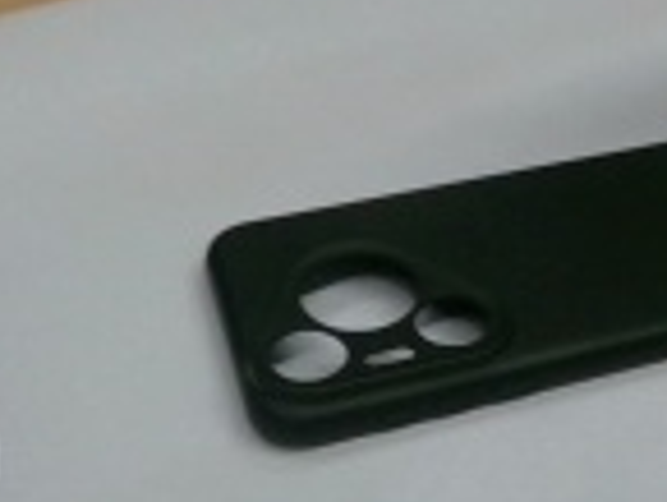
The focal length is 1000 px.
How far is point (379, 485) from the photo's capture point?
0.215m

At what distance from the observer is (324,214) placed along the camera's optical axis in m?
0.275

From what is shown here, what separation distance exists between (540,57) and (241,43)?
11.2 cm

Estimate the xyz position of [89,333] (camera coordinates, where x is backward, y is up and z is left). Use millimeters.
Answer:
(-257, -21, 62)

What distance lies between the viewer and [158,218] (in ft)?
0.968

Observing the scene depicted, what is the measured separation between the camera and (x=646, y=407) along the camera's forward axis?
0.228m

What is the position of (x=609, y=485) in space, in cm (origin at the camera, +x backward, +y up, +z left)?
(-21.1, -5.0, -5.9)

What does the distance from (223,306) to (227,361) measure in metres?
0.014

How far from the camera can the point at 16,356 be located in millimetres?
253

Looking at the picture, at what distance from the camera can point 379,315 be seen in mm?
248

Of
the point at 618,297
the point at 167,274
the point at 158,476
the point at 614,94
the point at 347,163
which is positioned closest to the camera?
the point at 158,476

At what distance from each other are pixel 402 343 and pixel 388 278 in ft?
0.093

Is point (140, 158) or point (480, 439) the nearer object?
point (480, 439)

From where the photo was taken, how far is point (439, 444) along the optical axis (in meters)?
0.223

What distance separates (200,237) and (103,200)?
3.6cm

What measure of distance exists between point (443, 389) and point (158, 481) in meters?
0.066

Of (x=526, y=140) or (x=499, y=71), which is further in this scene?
(x=499, y=71)

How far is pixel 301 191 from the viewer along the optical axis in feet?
0.993

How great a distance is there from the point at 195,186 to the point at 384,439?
11.6 cm

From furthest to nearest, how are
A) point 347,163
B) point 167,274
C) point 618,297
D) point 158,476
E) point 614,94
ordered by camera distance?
point 614,94
point 347,163
point 167,274
point 618,297
point 158,476

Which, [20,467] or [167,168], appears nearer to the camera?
[20,467]

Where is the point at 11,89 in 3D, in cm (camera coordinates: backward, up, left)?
(-36.0, 5.7, 11.4)

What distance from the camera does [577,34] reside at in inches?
14.81
